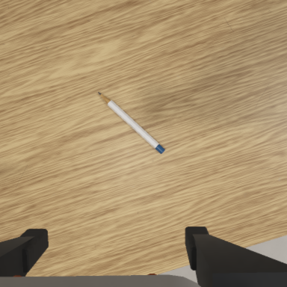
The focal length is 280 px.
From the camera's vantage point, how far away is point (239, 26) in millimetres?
367

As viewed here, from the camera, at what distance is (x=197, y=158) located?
0.384 metres

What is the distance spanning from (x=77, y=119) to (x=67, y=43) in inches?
4.05

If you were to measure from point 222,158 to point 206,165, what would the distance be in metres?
0.024

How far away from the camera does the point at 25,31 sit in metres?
0.390

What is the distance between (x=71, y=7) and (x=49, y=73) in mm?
92

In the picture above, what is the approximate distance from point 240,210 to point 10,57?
14.91 inches

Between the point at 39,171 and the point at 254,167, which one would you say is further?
the point at 39,171

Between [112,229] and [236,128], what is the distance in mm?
220

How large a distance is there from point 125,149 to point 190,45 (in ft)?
0.540

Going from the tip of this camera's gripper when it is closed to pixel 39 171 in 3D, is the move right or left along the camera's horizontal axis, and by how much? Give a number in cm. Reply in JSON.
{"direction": "left", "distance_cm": 13.4}

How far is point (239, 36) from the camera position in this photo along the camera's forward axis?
36.8 centimetres

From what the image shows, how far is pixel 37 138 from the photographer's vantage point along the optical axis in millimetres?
400

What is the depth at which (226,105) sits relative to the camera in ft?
1.233

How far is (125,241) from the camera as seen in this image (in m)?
0.402

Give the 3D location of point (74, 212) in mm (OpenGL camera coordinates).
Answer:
(-97, -97, -404)

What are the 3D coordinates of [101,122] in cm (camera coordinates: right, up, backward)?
(-5.8, 2.8, -39.1)

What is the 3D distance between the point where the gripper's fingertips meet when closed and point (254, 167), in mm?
298

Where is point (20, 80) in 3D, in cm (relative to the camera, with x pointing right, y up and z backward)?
(-16.8, 8.5, -39.6)

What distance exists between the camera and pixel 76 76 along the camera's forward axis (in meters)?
0.389

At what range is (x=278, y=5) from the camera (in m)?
0.361
